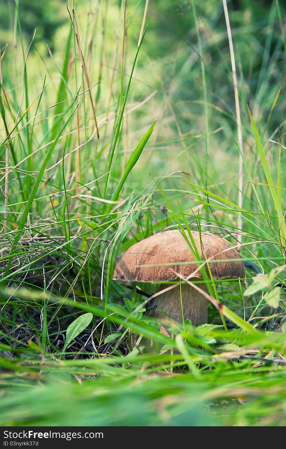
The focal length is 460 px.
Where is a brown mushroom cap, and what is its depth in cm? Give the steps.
Position in the image: (177, 255)
Opposite edges: (116, 262), (239, 254)
Size in the image = sqrt((239 - 116)^2 + (262 - 254)^2) = 123 px
Physical size: about 9.6 cm
Depth = focal length * physical size / size in the image = 460 * 9.6 / 123 = 35.9 cm
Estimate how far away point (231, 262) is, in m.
0.358
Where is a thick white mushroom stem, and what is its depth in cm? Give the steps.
Position in the image: (188, 302)
Opposite edges: (149, 312), (208, 303)
Size in the image = sqrt((208 - 149)^2 + (312 - 303)^2) = 60 px
Physical size: about 5.1 cm
Depth = focal length * physical size / size in the image = 460 * 5.1 / 60 = 39.1 cm
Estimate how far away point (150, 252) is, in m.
0.364
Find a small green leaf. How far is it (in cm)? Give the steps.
Position in the image: (77, 327)
Opposite edges: (62, 351), (89, 312)
Size in the image = sqrt((89 - 62)^2 + (351 - 312)^2) = 47 px
Physical size: about 3.6 cm
Depth = focal length * physical size / size in the image = 460 * 3.6 / 47 = 35.2 cm
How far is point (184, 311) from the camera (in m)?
0.387
